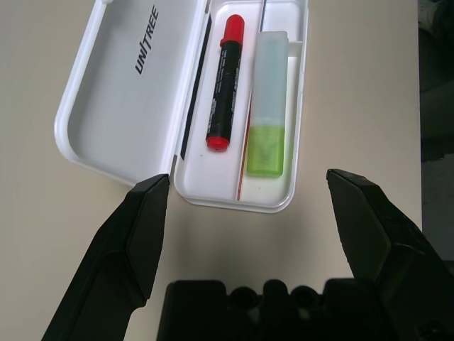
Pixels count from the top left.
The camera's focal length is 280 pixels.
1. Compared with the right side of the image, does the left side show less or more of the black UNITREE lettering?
More.
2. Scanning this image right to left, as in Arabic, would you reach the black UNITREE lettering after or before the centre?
After.
